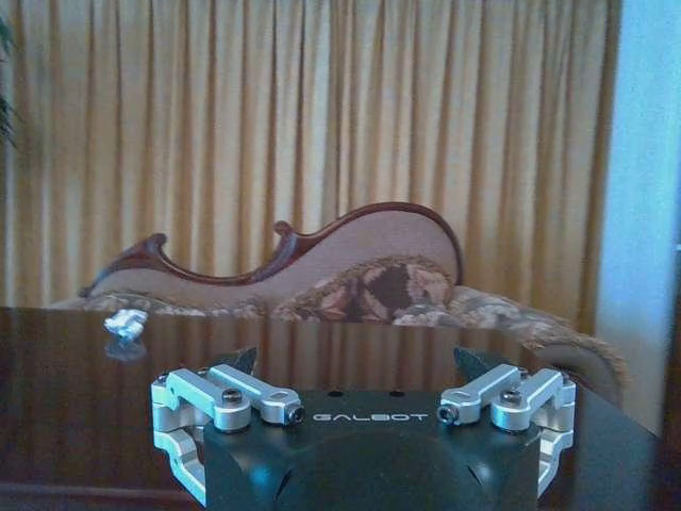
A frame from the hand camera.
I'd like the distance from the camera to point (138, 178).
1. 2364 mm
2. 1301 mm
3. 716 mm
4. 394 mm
1
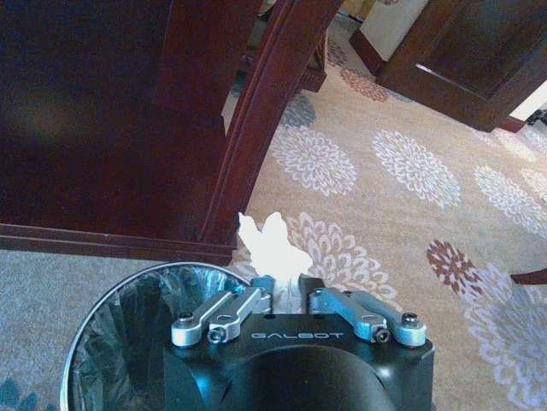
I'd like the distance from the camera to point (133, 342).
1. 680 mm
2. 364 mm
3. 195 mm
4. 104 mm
2
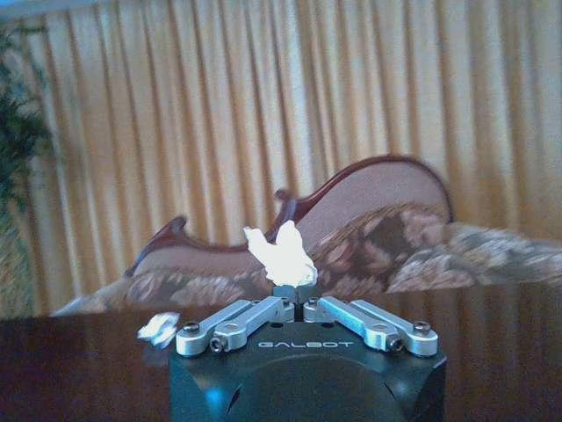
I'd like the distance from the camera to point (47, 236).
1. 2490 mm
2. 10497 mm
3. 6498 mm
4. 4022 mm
1
